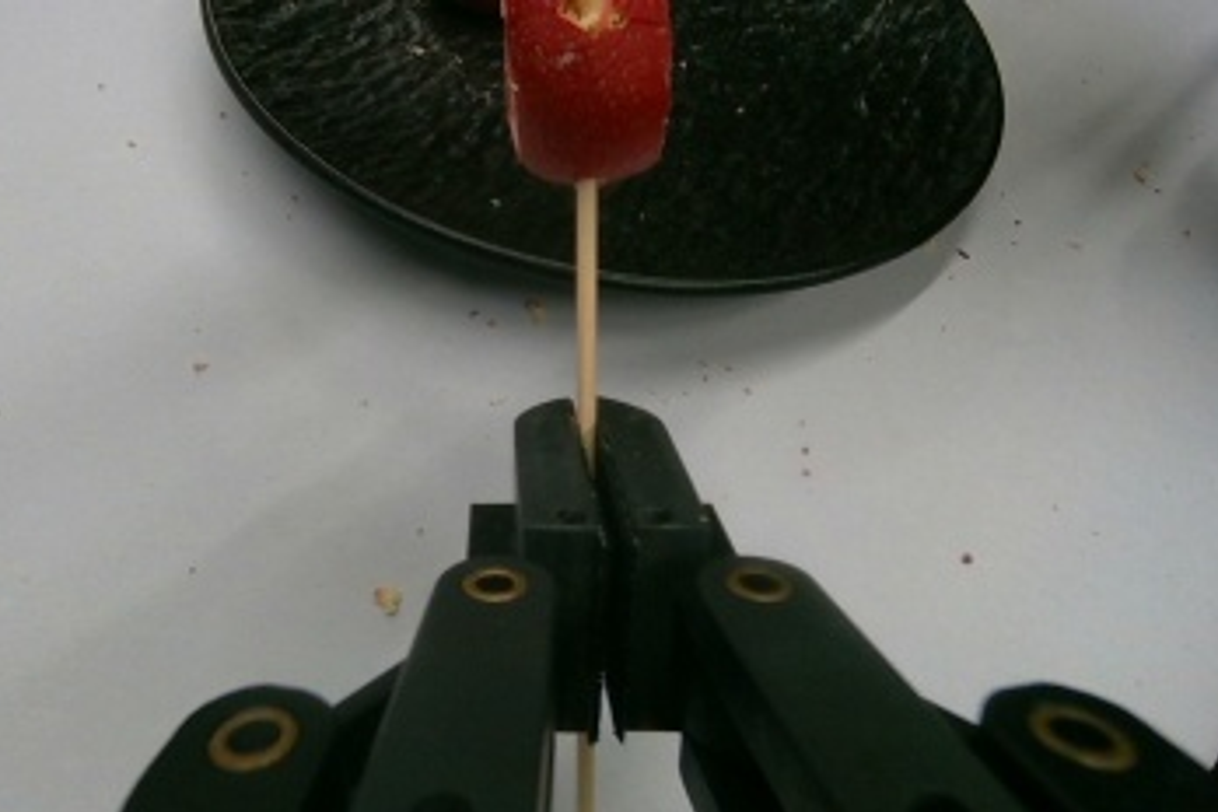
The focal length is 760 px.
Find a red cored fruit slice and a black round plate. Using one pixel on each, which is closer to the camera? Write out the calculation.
Red cored fruit slice: pixel (589, 61), depth ≈ 8.2 cm
Black round plate: pixel (834, 127), depth ≈ 19.6 cm
Compare the depths: 8.2 < 19.6
Closer: red cored fruit slice
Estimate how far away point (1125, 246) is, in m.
0.204
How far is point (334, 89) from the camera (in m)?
0.175
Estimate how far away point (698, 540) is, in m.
0.075
